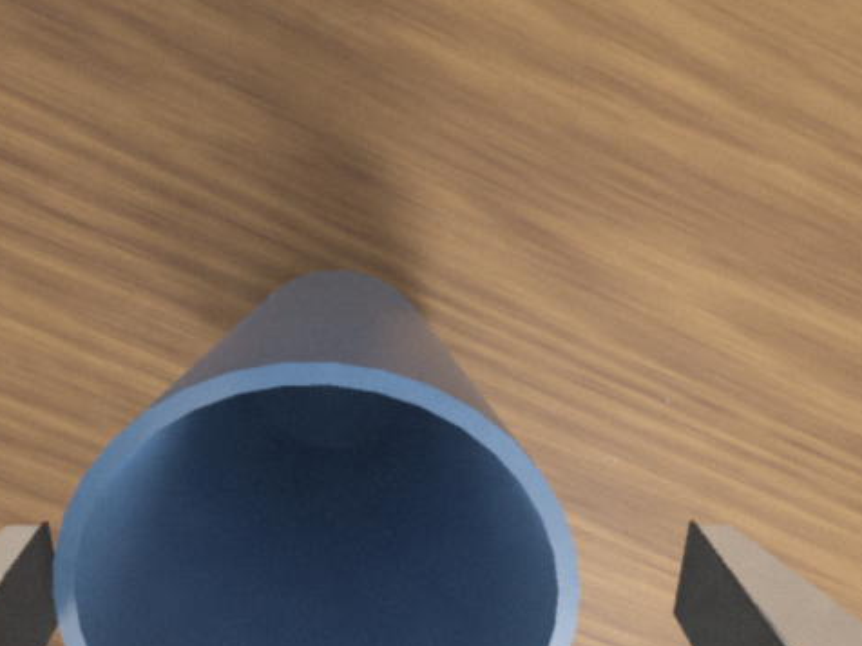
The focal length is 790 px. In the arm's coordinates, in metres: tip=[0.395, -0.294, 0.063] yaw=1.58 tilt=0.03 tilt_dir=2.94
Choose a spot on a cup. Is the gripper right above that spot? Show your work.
Cup: pixel (317, 560)
Spot straight below the gripper: (363, 351)
Gap right in the image: about -0.010 m
Gap up in the image: about -0.033 m
Image right, in the arm's axes = (cos(yaw), sin(yaw)) = (cos(1.58), sin(1.58)) = (-0.009, 1.000)
Image up, in the arm's axes = (-sin(yaw), cos(yaw)) = (-1.000, -0.009)
Move = gap right * image right + gap up * image up = -0.010 * (-0.009, 1.000) + (-0.033) * (-1.000, -0.009) = (0.033, -0.010) m
New position = tip + move = (0.395, -0.294) + (0.033, -0.010) = (0.428, -0.304) m
Distance to move = sqrt(0.033^2 + (-0.010)^2) = 0.034 m
Lined up (within 0.02 m)? 0.034 >= 0.02, so no
